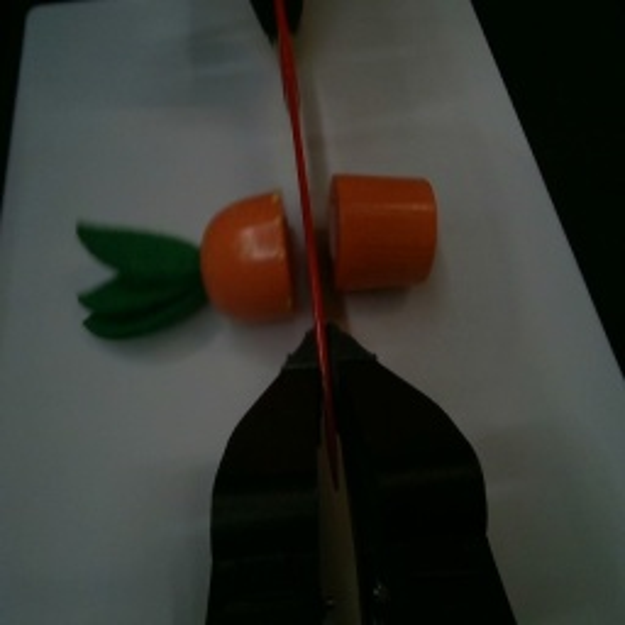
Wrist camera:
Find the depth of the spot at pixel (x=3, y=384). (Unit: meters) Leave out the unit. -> 0.147
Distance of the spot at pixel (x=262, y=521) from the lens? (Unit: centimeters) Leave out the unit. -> 7.0
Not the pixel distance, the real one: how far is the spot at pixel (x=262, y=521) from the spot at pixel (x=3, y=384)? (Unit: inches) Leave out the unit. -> 5.3
